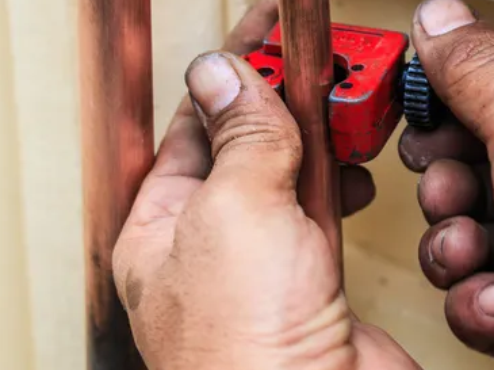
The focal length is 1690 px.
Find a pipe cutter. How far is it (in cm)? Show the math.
Position in the image: (363, 88)
Endpoints: (261, 48), (440, 119)
Size in the image = √((440 − 261)² + (119 − 48)²) = 193 px
True size ≈ 4.7 cm
Distance from the camera = focal length × true size / size in the image = 1690 × 4.7 / 193 = 41.2 cm
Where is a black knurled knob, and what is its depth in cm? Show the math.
Position in the image: (420, 98)
Endpoints: (409, 61), (429, 129)
Size in the image = √((429 − 409)² + (129 − 61)²) = 71 px
True size ≈ 1.7 cm
Distance from the camera = focal length × true size / size in the image = 1690 × 1.7 / 71 = 40.5 cm
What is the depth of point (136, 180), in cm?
42.7
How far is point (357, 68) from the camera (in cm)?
41.2
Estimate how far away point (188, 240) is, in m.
0.40
